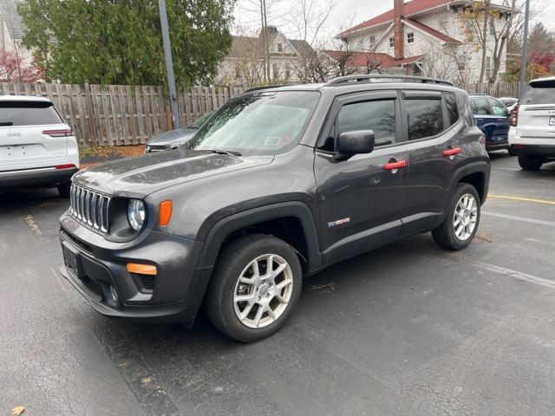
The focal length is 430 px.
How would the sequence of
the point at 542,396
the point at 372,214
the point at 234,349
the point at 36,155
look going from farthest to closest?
the point at 36,155 → the point at 372,214 → the point at 234,349 → the point at 542,396

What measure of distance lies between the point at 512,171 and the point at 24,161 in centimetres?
998

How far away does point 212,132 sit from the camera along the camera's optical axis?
13.5 ft

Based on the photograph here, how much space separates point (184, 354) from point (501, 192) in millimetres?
6969

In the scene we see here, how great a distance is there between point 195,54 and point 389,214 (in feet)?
38.5

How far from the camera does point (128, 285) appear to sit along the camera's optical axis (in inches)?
102

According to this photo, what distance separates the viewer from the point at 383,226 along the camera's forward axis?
3.85 metres

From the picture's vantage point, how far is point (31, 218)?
21.3 feet

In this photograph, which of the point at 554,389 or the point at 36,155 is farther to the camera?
the point at 36,155

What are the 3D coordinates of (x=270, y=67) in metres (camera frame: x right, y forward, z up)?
(-0.30, 17.17, 5.65)

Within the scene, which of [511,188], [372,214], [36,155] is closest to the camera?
[372,214]

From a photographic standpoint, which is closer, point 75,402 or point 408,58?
point 75,402

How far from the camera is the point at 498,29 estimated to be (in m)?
35.2

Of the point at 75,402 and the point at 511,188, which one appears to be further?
the point at 511,188

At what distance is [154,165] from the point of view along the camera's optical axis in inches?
129

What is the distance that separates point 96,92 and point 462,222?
11.2 m

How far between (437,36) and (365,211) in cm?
3313

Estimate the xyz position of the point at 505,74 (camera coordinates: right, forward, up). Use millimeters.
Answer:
(17468, 32844, 10214)

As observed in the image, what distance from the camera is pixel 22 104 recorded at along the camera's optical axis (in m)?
6.46

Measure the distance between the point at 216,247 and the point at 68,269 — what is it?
1290 mm

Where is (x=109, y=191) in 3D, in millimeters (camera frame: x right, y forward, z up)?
(-1092, 2785, 110)

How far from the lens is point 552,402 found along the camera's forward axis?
2.38 m

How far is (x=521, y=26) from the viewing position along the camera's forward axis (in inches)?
1040
